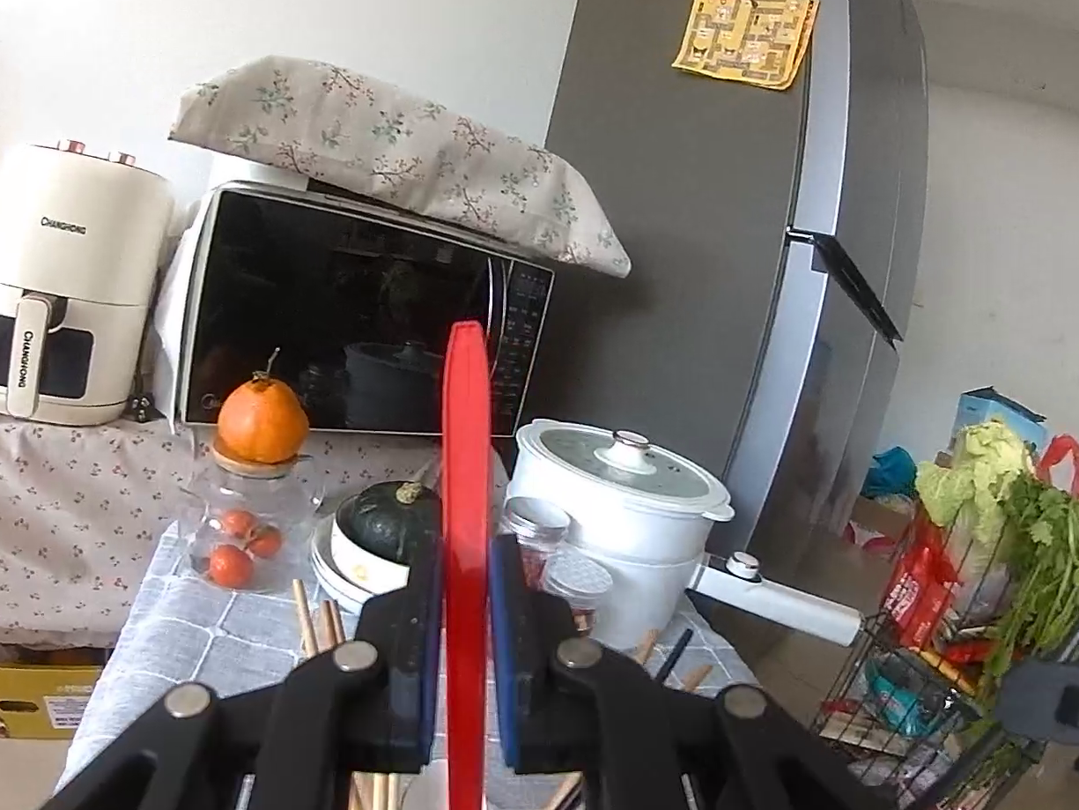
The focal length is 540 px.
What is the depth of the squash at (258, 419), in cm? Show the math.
Real size ≈ 7.5 cm
Edges: (243, 383), (278, 463)
Size in pixels = √((278 − 243)² + (463 − 383)²) = 87 px
Depth = focal length × real size ÷ size in pixels = 540 × 7.5 ÷ 87 = 46.6 cm
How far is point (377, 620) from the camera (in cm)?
9.3
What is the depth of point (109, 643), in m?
0.510
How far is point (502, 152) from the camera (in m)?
0.593
